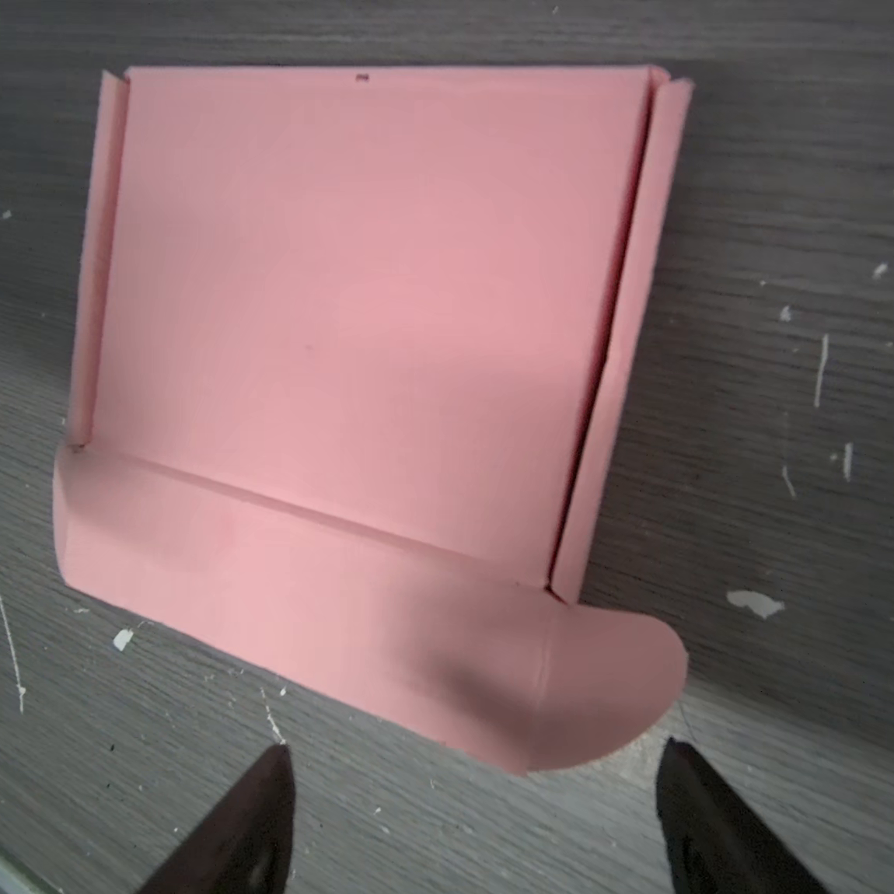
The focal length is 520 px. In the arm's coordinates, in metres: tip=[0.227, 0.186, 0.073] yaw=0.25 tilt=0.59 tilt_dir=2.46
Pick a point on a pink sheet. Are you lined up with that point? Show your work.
Pink sheet: pixel (371, 247)
Where the gripper would land: (511, 716)
Offset right in the picture ≈ -0.033 m
Offset up in the picture ≈ 0.099 m
Picture right, in the arm's axes = (cos(yaw), sin(yaw)) = (cos(0.25), sin(0.25)) = (0.969, 0.247)
Picture up, in the arm's axes = (-sin(yaw), cos(yaw)) = (-0.247, 0.969)
Move = offset right * picture right + offset up * picture up = -0.033 * (0.969, 0.247) + 0.099 * (-0.247, 0.969) = (-0.056, 0.088) m
New position = tip + move = (0.227, 0.186) + (-0.056, 0.088) = (0.171, 0.274) m
Length of the move = sqrt((-0.056)^2 + 0.088^2) = 0.104 m
Lined up (within 0.02 m)? 0.104 >= 0.02, so no
